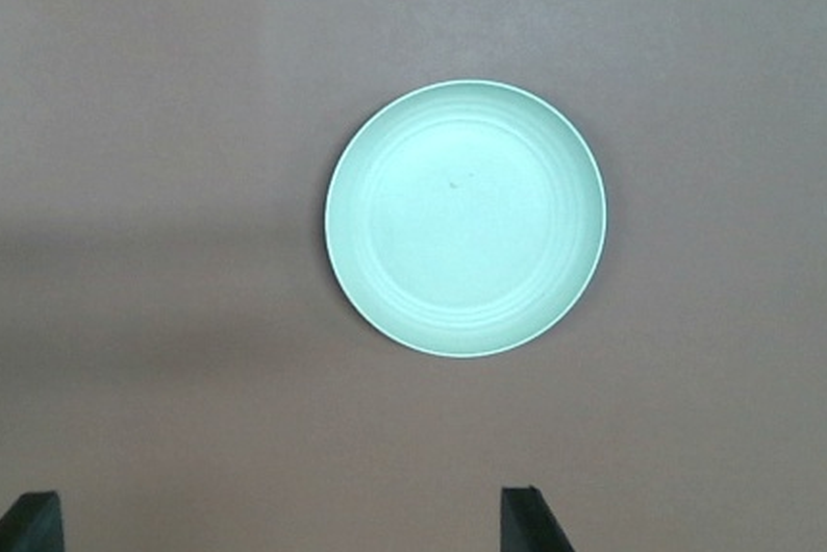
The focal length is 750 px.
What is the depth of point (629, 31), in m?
0.59
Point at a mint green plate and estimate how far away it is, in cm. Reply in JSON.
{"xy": [466, 220], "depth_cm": 60.8}
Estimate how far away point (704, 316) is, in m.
0.62
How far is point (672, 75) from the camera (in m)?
0.59
